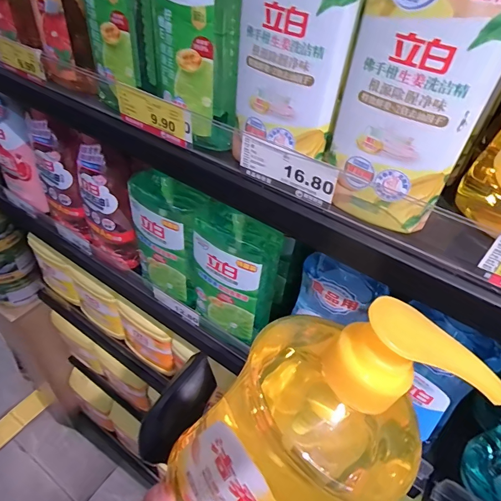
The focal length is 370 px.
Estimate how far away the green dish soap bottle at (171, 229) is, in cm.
54.1
